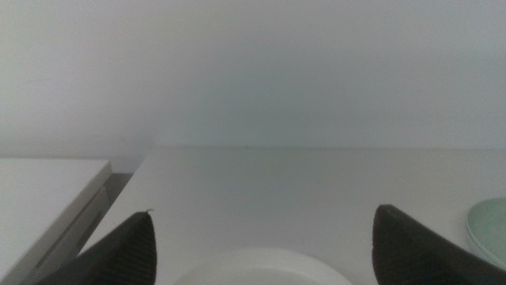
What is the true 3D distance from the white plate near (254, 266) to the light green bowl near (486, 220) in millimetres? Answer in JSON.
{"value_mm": 303}
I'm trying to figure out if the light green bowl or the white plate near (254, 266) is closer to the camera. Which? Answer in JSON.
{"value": "white plate"}
